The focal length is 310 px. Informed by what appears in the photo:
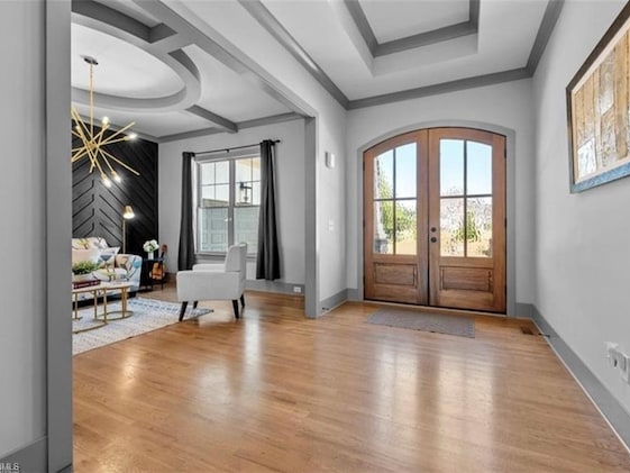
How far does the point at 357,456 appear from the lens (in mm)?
1420

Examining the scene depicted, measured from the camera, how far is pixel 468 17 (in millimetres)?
3102

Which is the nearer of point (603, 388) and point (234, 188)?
point (603, 388)

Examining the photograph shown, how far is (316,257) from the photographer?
3760 millimetres

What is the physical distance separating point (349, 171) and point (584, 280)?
3.19 metres

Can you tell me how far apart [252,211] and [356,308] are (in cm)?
279

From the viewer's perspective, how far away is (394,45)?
3569mm

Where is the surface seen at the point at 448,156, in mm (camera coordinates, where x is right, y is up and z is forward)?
(1768, 1048, 3963)

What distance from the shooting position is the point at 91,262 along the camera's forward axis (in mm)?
3679

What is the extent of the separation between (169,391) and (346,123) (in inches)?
158

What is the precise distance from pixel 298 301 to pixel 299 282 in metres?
0.55

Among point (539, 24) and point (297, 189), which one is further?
point (297, 189)

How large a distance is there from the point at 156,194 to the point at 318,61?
4717 mm

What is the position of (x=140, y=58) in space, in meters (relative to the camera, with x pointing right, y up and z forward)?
(-1.99, 2.04, 3.66)

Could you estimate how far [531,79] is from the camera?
11.5ft

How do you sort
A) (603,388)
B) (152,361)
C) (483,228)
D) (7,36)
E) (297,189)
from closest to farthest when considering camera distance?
(7,36) → (603,388) → (152,361) → (483,228) → (297,189)

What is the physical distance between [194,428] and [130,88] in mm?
4582

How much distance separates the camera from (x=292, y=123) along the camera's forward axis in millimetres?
5232

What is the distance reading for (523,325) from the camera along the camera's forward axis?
3310mm

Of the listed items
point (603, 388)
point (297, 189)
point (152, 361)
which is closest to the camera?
point (603, 388)

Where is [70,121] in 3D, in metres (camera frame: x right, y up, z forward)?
(-1.06, 0.50, 1.40)

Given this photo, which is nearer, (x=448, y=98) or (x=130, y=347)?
(x=130, y=347)

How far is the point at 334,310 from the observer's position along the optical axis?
4073 mm
